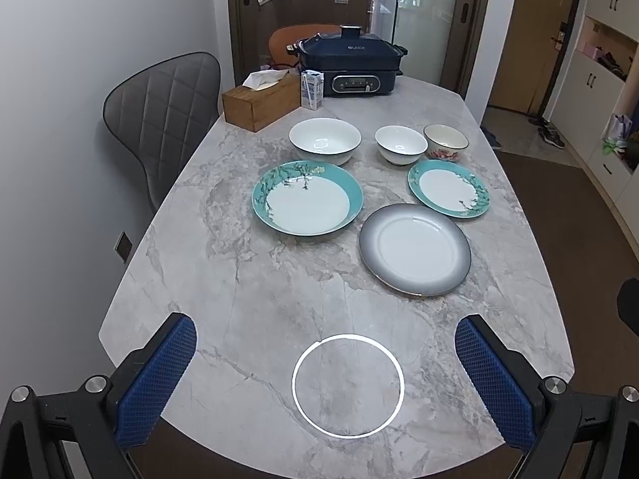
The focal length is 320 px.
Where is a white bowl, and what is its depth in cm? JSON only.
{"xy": [330, 140], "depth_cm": 77.5}
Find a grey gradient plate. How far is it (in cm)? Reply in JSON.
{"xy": [412, 247], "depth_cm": 56.6}
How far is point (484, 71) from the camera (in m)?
1.861
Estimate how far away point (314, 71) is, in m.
0.846
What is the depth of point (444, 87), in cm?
207.4
